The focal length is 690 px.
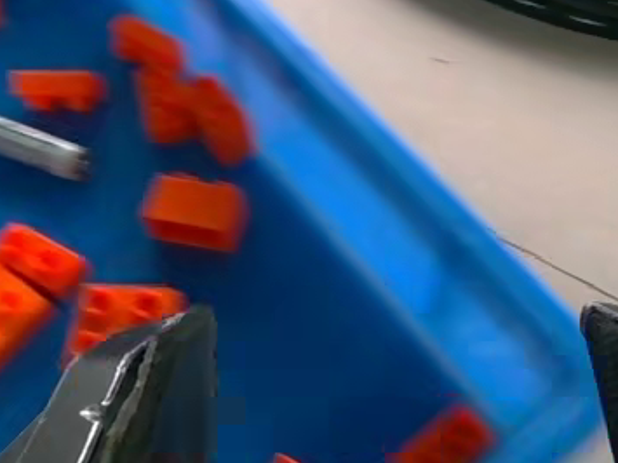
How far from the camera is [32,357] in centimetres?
21.3

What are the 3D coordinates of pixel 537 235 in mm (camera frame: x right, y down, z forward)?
(76, 2, 226)

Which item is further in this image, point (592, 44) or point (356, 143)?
point (592, 44)

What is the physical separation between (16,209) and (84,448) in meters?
0.198

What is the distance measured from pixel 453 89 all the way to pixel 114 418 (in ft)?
0.733

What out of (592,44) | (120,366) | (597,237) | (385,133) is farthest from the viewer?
(592,44)

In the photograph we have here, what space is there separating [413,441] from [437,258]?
5.1cm

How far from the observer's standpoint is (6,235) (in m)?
0.226

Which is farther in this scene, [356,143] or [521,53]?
[521,53]

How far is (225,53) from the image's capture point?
0.239 m

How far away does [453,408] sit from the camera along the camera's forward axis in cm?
19.3

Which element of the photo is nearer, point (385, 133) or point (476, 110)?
point (385, 133)

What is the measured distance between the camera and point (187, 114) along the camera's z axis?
24.8cm

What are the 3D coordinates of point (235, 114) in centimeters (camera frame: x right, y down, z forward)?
(-2.5, -4.0, 24.0)

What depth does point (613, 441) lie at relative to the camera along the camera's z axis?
9.0 centimetres

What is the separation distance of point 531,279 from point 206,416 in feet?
0.316

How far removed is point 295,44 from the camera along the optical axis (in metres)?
0.205

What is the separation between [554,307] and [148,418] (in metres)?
0.113

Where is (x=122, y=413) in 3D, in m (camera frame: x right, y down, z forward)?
(-0.018, 0.018, 0.066)

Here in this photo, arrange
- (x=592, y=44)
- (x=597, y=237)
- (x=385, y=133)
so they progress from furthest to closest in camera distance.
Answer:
(x=592, y=44)
(x=597, y=237)
(x=385, y=133)

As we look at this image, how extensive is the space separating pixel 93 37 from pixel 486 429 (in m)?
0.214

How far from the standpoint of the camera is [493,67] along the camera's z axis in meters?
0.271

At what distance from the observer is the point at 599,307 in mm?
95
